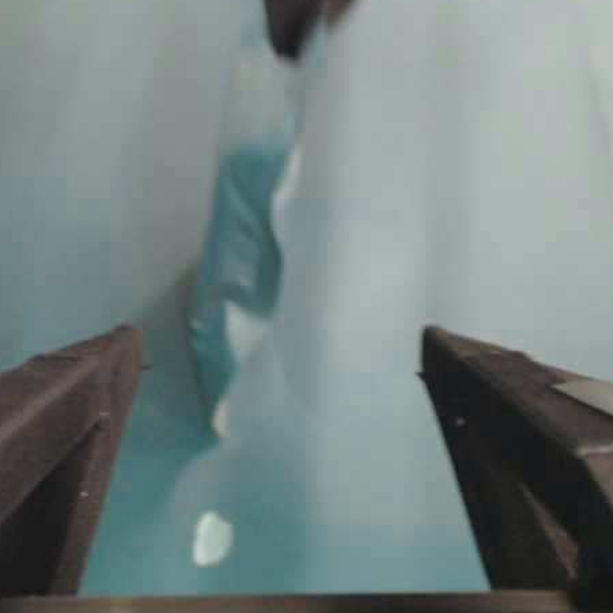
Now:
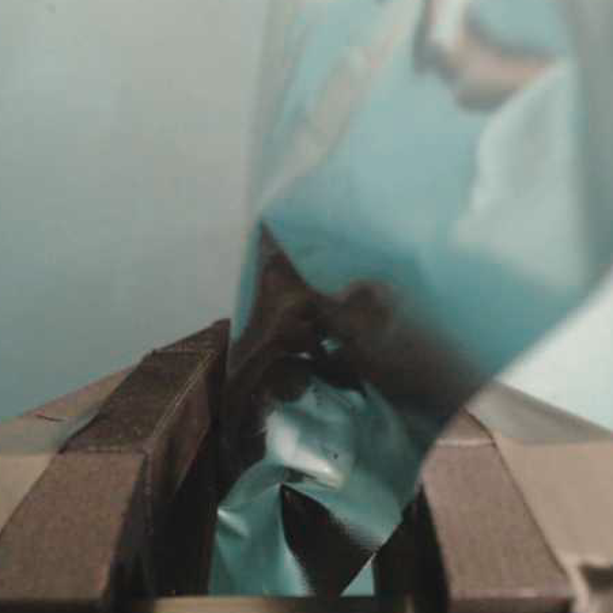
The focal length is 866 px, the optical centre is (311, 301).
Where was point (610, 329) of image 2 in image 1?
[393, 282]
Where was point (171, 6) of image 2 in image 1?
[176, 107]
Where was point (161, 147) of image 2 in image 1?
[169, 179]
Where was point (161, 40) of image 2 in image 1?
[170, 124]
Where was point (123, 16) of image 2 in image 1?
[149, 111]
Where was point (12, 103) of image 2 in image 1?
[92, 152]
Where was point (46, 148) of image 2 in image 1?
[111, 175]
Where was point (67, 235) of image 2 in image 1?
[122, 217]
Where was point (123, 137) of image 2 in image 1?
[149, 173]
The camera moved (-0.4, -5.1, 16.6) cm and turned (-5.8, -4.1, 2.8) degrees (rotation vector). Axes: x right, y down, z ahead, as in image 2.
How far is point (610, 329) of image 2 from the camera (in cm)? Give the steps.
Match in image 1: (393, 282)
Lens distortion: small
Corrected for the turn = (393, 282) rotated by (5.8, 4.1, -2.8) degrees = (454, 188)
Shift in x = 454 − 610 = -156 px
Pixels from centre = 454 − 311 = 143 px
Depth = (focal length × move right − pixels from centre × move ahead) ÷ shift = (866 × (-0.4) − 143 × 16.6) ÷ (-156) = (-346.4 − 2373.8) ÷ (-156) = -2720.2 ÷ (-156) = 17.4 cm
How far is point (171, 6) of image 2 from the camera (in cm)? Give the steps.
Match in image 1: (176, 107)
Lens distortion: small
Corrected for the turn = (176, 107) rotated by (5.8, 4.1, -2.8) degrees = (224, 20)
Shift in x = 224 − 171 = 53 px
Pixels from centre = 224 − 311 = -87 px
Depth = (focal length × move right − pixels from centre × move ahead) ÷ shift = (866 × (-0.4) − (-87) × 16.6) ÷ 53 = (-346.4 − (-1444.2)) ÷ 53 = 1097.8 ÷ 53 = 20.7 cm
